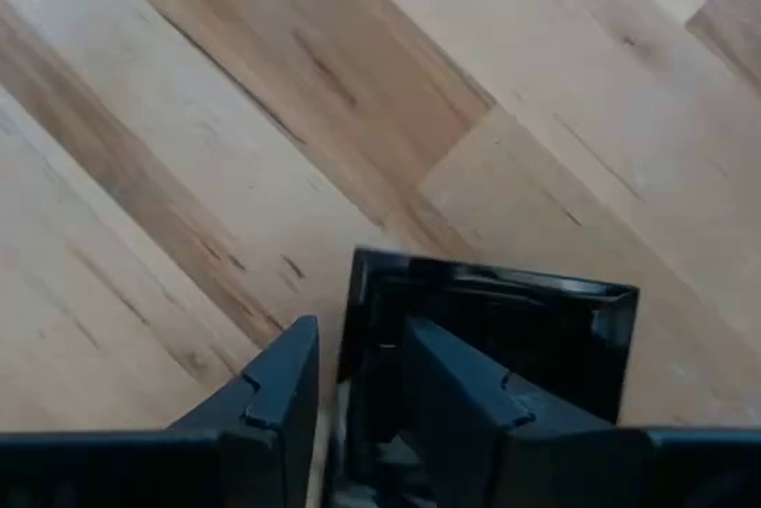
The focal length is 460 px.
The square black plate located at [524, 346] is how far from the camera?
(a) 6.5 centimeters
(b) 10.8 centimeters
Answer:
(b) 10.8 centimeters
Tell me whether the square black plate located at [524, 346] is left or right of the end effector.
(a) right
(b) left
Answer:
(a) right
